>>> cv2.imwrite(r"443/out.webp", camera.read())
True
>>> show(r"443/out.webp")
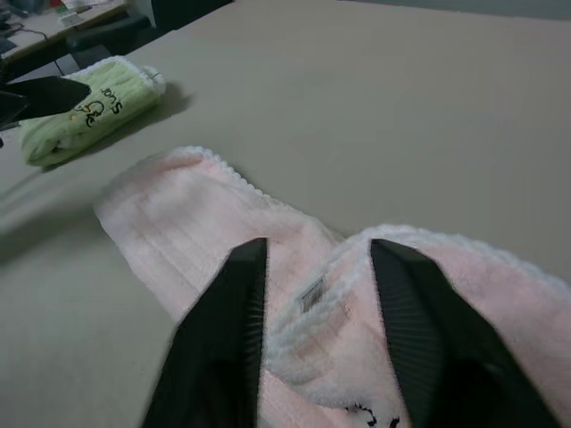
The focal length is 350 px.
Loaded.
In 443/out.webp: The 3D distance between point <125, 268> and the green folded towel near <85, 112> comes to 21.7 centimetres.
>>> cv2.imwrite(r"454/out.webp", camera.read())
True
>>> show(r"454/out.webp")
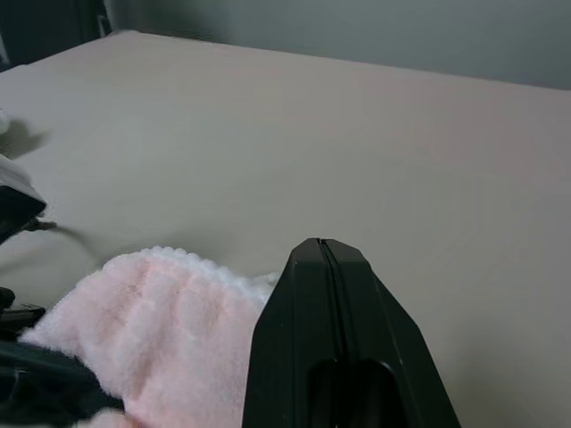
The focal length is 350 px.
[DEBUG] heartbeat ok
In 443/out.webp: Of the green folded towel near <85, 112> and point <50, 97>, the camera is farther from the green folded towel near <85, 112>.
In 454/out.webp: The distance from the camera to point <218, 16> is 86.9 centimetres.
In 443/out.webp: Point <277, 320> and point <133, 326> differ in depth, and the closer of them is point <277, 320>.
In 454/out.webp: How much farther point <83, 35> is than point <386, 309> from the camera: 75.7 centimetres.
